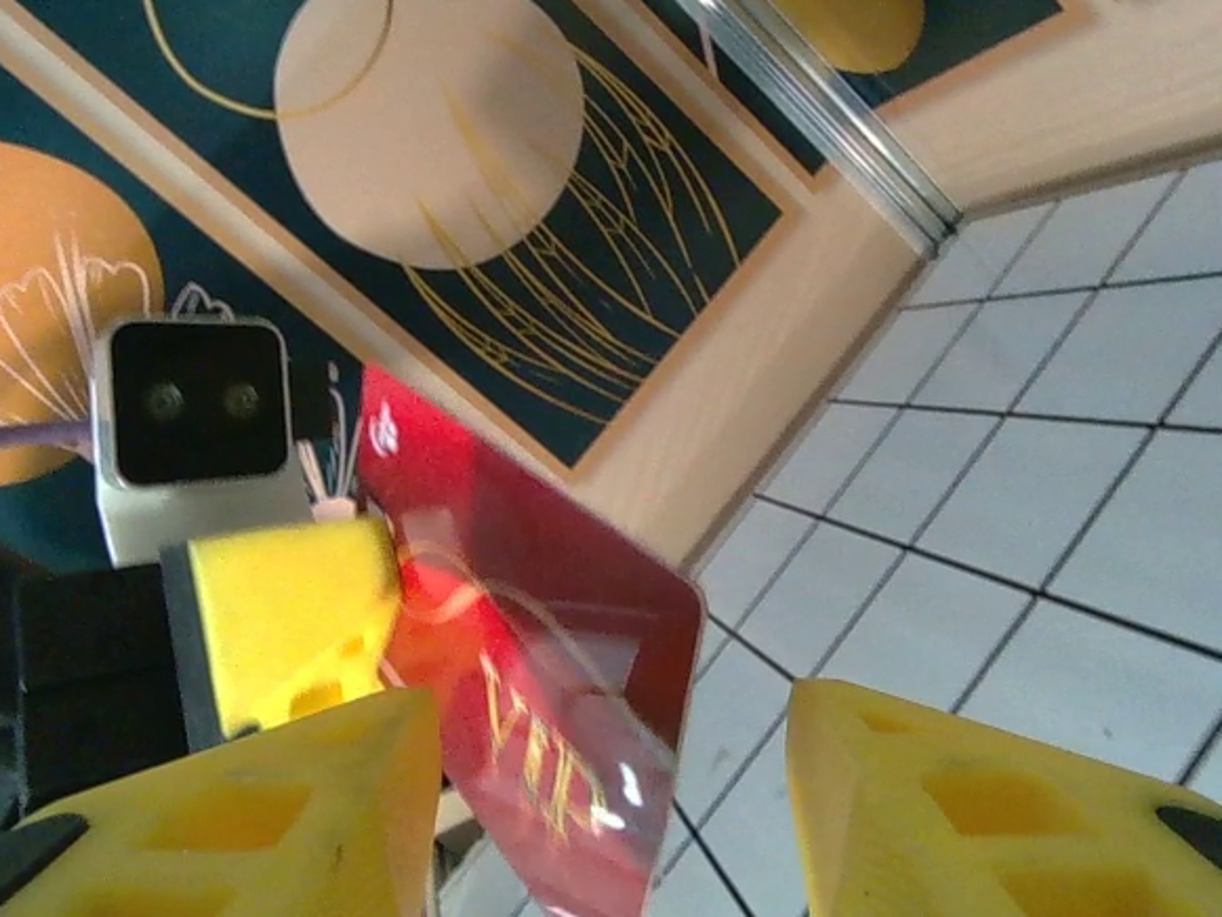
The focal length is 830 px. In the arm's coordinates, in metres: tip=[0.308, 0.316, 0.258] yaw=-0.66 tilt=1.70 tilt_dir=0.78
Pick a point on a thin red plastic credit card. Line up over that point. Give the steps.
Thin red plastic credit card: at (531, 688)
Where the gripper would land: (608, 727)
Gap right in the picture ≈ -0.009 m
Gap up in the picture ≈ 0.013 m
Picture right, in the arm's axes = (cos(yaw), sin(yaw)) = (cos(-0.66), sin(-0.66)) = (0.790, -0.613)
Picture up, in the arm's axes = (-sin(yaw), cos(yaw)) = (0.613, 0.790)
Move = gap right * picture right + gap up * picture up = -0.009 * (0.790, -0.613) + 0.013 * (0.613, 0.790) = (0.001, 0.016) m
Target = tip + move = (0.308, 0.316) + (0.001, 0.016) = (0.309, 0.332) m
Length of the move = sqrt(0.001^2 + 0.016^2) = 0.016 m
Already lined up (within 0.02 m)? 0.016 < 0.02, so yes
